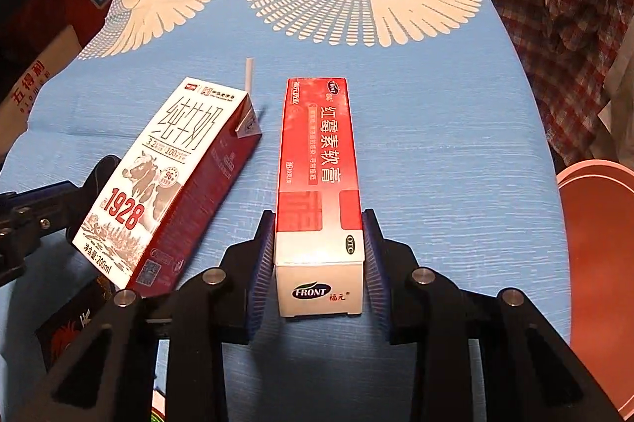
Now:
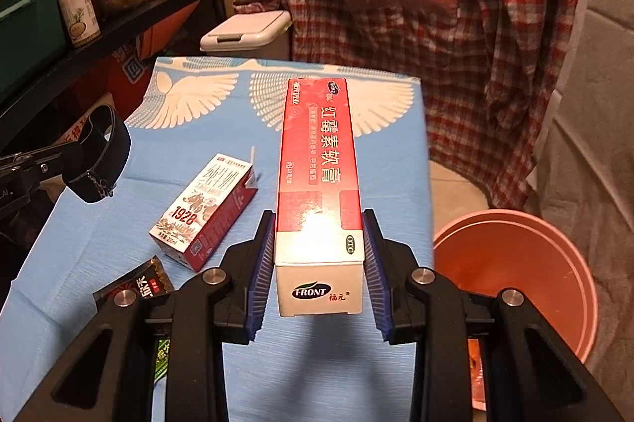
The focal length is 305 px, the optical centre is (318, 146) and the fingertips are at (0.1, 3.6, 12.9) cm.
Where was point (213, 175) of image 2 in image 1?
[176, 119]
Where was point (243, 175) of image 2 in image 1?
[232, 113]
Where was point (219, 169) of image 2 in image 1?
[188, 106]
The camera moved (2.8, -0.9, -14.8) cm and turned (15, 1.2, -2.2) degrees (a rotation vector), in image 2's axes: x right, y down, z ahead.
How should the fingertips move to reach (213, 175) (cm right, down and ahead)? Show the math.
Match in image 1: (176, 119)
Lens distortion: small
With the camera's turn undone = (176, 119) rotated by (-15, -1.2, 2.2) degrees = (166, 194)
Disparity in x = 166 − 213 = -47 px
Pixels from centre = 166 − 318 = -152 px
Depth = (focal length × move right − pixels from centre × move ahead) / disparity = (305 × 2.8 − (-152) × (-14.8)) / (-47) = (854 − 2249.6) / (-47) = -1395.6 / (-47) = 29.7 cm
Right of the camera ≈ -10.7 cm
Down from the camera ≈ 3.0 cm
Offset = (right, down, depth) − fingertips = (-10.7, 3.0, 29.7) − (0.1, 3.6, 12.9) = (-10.8, -0.6, 16.8) cm
Is that point where the fingertips would close? no
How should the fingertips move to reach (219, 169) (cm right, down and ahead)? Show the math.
Match in image 1: (188, 106)
Lens distortion: small
With the camera's turn undone = (188, 106) rotated by (-15, -1.2, 2.2) degrees = (181, 181)
Disparity in x = 181 − 219 = -38 px
Pixels from centre = 181 − 318 = -137 px
Depth = (focal length × move right − pixels from centre × move ahead) / disparity = (305 × 2.8 − (-137) × (-14.8)) / (-38) = (854 − 2027.6) / (-38) = -1173.6 / (-38) = 30.9 cm
Right of the camera ≈ -10.3 cm
Down from the camera ≈ 2.4 cm
Offset = (right, down, depth) − fingertips = (-10.3, 2.4, 30.9) − (0.1, 3.6, 12.9) = (-10.4, -1.2, 18.0) cm
Is that point where the fingertips would close? no
